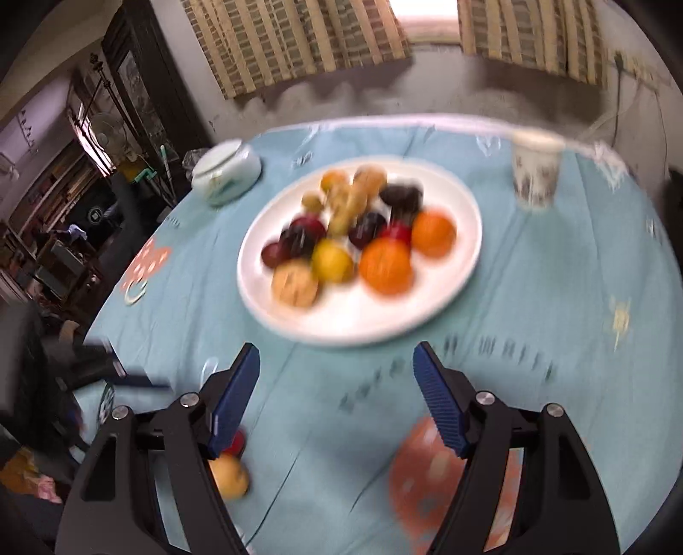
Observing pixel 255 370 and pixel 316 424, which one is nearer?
pixel 255 370

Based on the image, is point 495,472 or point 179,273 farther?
point 179,273

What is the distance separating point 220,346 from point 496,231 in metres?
0.311

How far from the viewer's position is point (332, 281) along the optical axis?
0.764ft

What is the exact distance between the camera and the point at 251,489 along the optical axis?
15.3cm

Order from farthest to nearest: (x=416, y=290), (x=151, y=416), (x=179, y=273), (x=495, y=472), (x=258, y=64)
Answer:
(x=258, y=64) > (x=179, y=273) > (x=416, y=290) > (x=151, y=416) > (x=495, y=472)

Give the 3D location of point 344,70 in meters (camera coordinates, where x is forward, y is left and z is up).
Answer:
(0.766, -0.023, 0.792)

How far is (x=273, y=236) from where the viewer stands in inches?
12.20

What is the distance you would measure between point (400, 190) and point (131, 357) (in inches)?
16.01

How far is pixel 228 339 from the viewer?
0.250 m

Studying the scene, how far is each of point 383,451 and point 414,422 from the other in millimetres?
30

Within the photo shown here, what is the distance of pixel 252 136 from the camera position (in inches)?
47.88

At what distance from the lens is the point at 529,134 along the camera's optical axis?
205mm

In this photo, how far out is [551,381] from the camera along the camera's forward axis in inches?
5.35

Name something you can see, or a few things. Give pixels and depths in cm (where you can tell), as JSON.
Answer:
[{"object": "plate", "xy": [363, 329]}, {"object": "pale lidded jar", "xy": [226, 171], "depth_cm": 38.7}, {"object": "yellow fruit", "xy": [231, 476], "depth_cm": 14.4}, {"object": "patterned cup", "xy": [536, 171], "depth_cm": 19.9}]

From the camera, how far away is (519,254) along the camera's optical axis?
20.9cm

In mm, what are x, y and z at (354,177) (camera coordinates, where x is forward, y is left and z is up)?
(295, -19, 121)

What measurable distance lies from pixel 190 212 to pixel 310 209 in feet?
0.981
